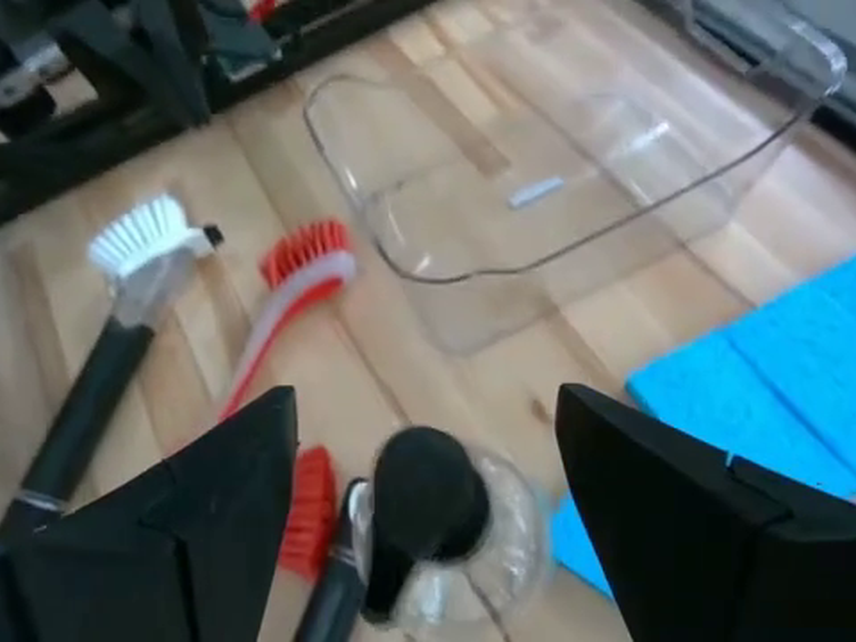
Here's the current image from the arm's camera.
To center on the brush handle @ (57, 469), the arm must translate left.
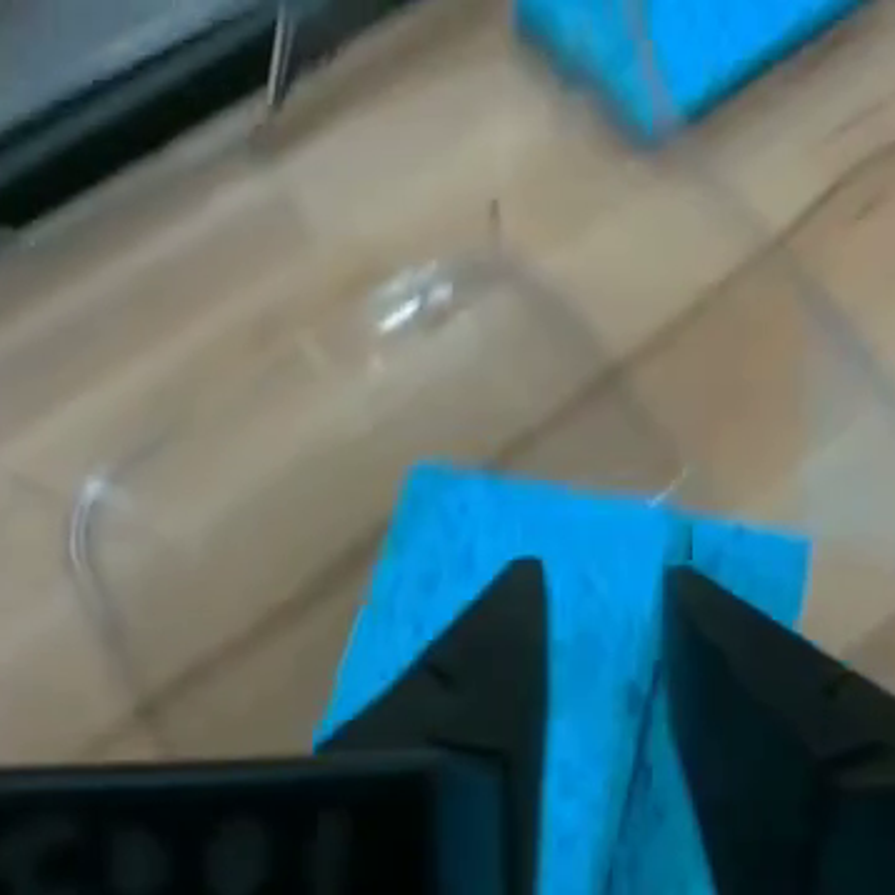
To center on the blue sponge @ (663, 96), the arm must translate right.
